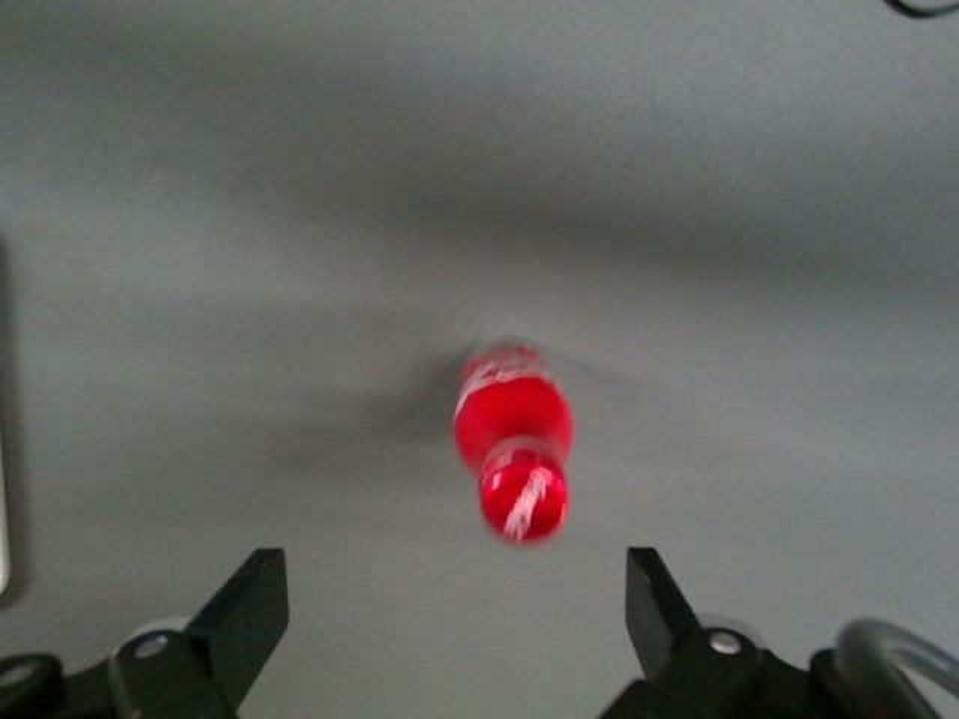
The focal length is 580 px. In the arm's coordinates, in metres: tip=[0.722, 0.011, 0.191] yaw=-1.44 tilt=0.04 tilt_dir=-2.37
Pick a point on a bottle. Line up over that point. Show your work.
Bottle: at (513, 435)
Spot straight below the gripper: (464, 400)
Error right in the picture ≈ 0.021 m
Error up in the picture ≈ 0.018 m, ignoring height (the point only appears below the landing spot because of the viewpoint)
Picture right, in the arm's axes = (cos(yaw), sin(yaw)) = (cos(-1.44), sin(-1.44)) = (0.130, -0.991)
Picture up, in the arm's axes = (-sin(yaw), cos(yaw)) = (0.991, 0.130)
Move = error right * picture right + error up * picture up = 0.021 * (0.130, -0.991) + 0.018 * (0.991, 0.130) = (0.021, -0.018) m
Target = tip + move = (0.722, 0.011) + (0.021, -0.018) = (0.743, -0.007) m
Length of the move = sqrt(0.021^2 + (-0.018)^2) = 0.028 m
Lined up before moving (within 0.02 m)? 0.028 >= 0.02, so no
